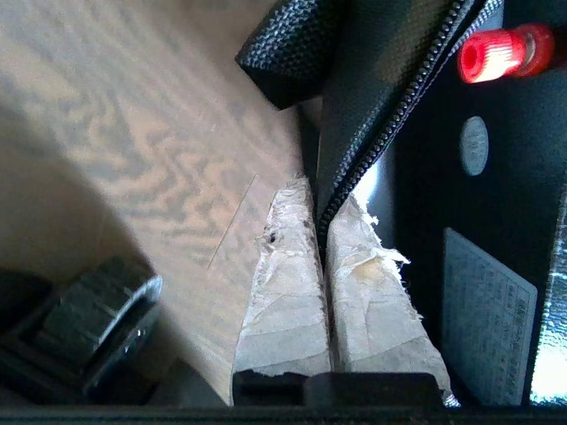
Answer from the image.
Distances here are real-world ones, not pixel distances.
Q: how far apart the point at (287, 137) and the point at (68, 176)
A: about 26.2 cm
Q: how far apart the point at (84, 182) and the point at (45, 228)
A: about 10.2 cm
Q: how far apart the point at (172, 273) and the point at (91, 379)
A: about 15.0 cm
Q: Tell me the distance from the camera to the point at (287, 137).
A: about 33.4 cm
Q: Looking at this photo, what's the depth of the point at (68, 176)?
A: about 42.1 cm
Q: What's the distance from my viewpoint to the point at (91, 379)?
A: about 30.7 cm
